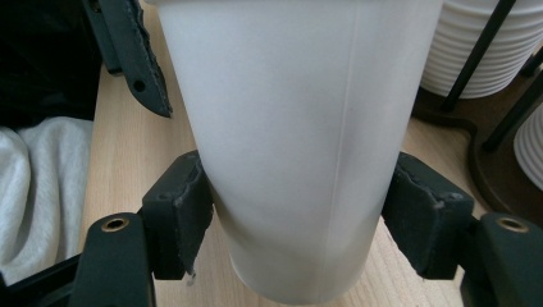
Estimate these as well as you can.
Prompt: So how far is the stacked cups near (x=501, y=64) from point (x=55, y=165)?
[1] 35 cm [2] 167 cm [3] 77 cm
Response: [1] 35 cm

Prompt: Give me the range from the camera to the stacked cups near (x=501, y=64).
[1] 17 cm [2] 8 cm
Response: [1] 17 cm

Prompt: What is the depth value of point (x=438, y=186)?
[1] 7 cm [2] 14 cm
Response: [1] 7 cm

